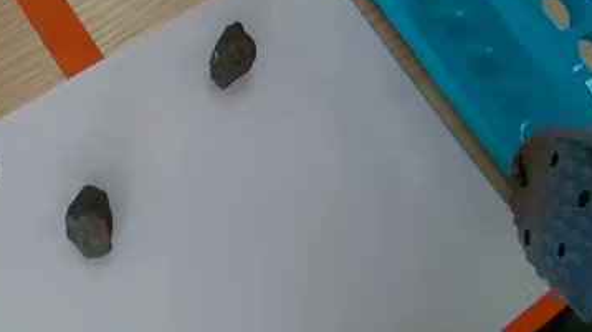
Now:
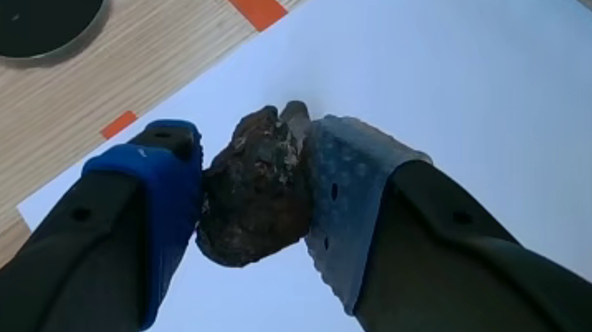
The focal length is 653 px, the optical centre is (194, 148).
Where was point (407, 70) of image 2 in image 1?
[228, 152]
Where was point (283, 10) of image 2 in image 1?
[98, 54]
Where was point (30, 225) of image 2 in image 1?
out of view
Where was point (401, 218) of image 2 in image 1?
on the gripper
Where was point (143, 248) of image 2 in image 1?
on the gripper
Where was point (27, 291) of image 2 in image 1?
on the gripper
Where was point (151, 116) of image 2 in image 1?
out of view
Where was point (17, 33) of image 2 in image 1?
out of view
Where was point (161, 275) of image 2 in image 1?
on the gripper
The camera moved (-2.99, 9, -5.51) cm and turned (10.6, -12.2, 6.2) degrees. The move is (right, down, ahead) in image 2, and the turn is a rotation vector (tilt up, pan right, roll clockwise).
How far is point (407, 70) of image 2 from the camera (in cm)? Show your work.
Match in image 1: (228, 152)
Lens distortion: small
With the camera's turn undone = (228, 152) rotated by (-10.6, 12.2, -6.2) degrees = (380, 265)
Parallax in y = 265 - 70 = 195 px
Pixels from centre = 265 - 148 = 117 px
Depth = (focal length · move down - pixels from centre · move ahead) / parallax = (653 · 9 - 117 · (-5.51)) / 195 = (5877 - (-644.67)) / 195 = 6521.67 / 195 = 33.4 cm
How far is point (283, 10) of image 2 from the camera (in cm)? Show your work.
Match in image 1: (98, 54)
Lens distortion: small
With the camera's turn undone = (98, 54) rotated by (-10.6, 12.2, -6.2) degrees = (235, 179)
Parallax in y = 179 - 10 = 169 px
Pixels from centre = 179 - 148 = 31 px
Depth = (focal length · move down - pixels from centre · move ahead) / parallax = (653 · 9 - 31 · (-5.51)) / 169 = (5877 - (-170.81)) / 169 = 6047.81 / 169 = 35.8 cm
